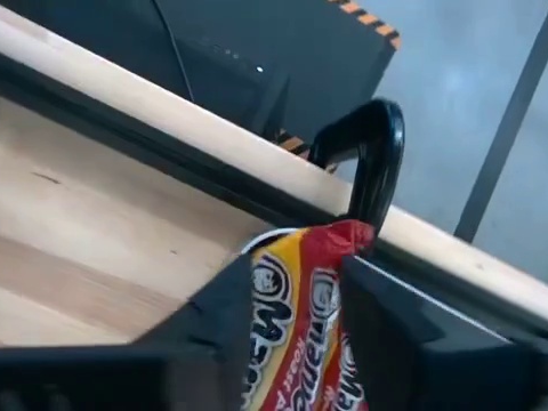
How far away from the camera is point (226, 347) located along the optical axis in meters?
0.06

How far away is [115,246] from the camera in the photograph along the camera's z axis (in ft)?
0.69

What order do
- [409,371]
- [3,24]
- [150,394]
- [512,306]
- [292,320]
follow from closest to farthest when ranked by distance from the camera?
[150,394]
[409,371]
[292,320]
[3,24]
[512,306]

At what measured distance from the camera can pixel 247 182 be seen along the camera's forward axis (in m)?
0.21

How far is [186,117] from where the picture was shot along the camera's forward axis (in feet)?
0.67

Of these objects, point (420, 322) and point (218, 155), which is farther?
point (218, 155)

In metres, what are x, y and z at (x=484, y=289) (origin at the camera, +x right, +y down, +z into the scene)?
(0.134, 0.053, 0.237)

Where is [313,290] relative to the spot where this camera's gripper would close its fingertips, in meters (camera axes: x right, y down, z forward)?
(0.004, 0.008, 0.007)

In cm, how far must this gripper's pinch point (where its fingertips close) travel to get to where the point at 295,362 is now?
2.9

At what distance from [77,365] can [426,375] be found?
1.91 inches

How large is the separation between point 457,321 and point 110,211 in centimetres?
19.0

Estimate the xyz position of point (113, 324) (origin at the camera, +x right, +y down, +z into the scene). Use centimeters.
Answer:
(-9.2, 6.8, 20.9)

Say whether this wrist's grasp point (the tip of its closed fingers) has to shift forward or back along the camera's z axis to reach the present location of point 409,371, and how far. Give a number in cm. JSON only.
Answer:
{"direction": "back", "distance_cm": 4.8}

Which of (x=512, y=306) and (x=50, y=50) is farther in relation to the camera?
(x=512, y=306)

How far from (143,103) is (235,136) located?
5.3 cm

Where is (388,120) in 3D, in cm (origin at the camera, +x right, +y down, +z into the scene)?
(5.8, -4.3, 19.0)

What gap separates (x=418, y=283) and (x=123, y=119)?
0.649 ft

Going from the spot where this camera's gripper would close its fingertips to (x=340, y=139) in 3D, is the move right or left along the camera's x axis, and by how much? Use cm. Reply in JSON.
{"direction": "right", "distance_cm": 3.3}

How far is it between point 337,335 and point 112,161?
0.521 ft

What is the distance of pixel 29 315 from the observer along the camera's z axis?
0.20 metres

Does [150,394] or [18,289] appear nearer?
[150,394]

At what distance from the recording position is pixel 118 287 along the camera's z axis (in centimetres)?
21.0

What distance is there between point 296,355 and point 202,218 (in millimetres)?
122

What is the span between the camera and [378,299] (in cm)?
7.6

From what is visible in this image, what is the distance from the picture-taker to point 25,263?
0.657 feet

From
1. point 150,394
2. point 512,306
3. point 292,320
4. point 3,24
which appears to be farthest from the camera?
point 512,306

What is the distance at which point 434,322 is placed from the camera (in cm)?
6.7
